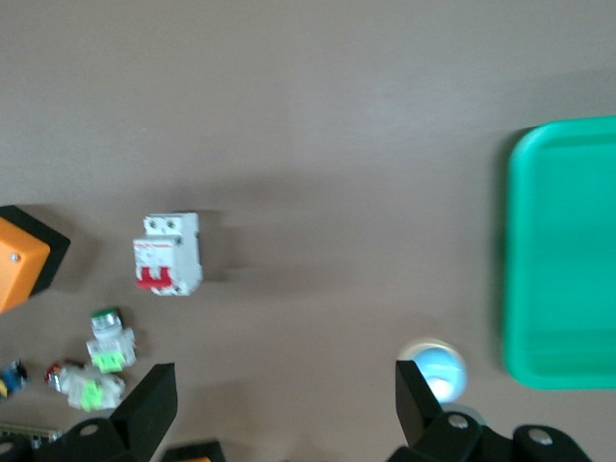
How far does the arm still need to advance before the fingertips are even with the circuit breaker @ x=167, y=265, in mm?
about 179 millimetres
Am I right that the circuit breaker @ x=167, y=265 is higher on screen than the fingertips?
yes
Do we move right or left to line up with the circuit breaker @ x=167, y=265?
left
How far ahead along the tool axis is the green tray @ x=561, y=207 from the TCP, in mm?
about 207 millimetres
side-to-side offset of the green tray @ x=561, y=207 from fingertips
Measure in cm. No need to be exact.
right: 26 centimetres
